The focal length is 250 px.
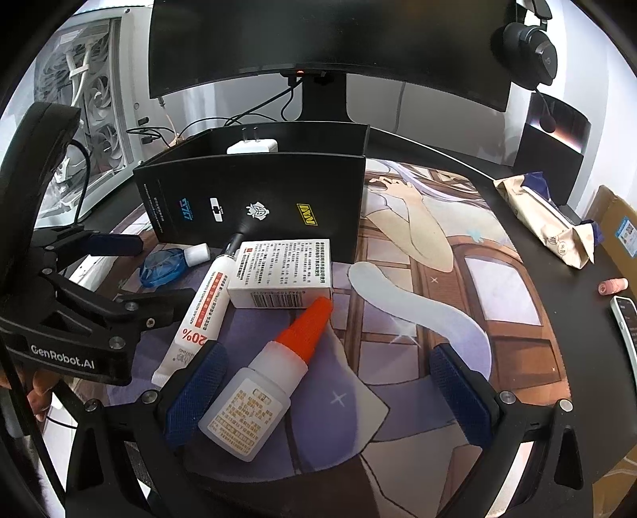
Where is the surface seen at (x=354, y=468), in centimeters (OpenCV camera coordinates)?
(1.0, 7.8, 7.7)

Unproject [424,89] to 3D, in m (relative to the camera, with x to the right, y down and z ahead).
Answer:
(0.197, -0.391, 0.367)

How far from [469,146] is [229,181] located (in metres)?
0.56

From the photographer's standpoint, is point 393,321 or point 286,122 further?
point 286,122

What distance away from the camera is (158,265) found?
13.7cm

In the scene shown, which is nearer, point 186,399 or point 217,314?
point 186,399

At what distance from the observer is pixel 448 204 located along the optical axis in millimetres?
236

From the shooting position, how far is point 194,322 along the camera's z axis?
107 millimetres

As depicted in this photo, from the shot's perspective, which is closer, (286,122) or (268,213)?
(268,213)

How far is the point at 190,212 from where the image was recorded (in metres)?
0.15

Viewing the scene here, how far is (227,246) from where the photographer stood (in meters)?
0.15

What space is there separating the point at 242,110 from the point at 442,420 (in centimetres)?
67.3

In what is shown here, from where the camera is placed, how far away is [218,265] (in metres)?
0.13

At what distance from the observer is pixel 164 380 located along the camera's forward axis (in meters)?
0.09

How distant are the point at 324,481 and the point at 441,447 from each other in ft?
0.17

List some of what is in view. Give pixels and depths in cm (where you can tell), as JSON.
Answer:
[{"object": "monitor", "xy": [327, 44]}, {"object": "headset", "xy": [530, 52]}, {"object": "glue bottle", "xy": [263, 383], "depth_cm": 8.5}, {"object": "phone", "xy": [627, 323]}, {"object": "paper packet", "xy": [546, 219]}, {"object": "small pink roll", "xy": [613, 286]}]

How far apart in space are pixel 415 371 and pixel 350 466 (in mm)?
55

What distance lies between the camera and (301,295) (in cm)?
12.7
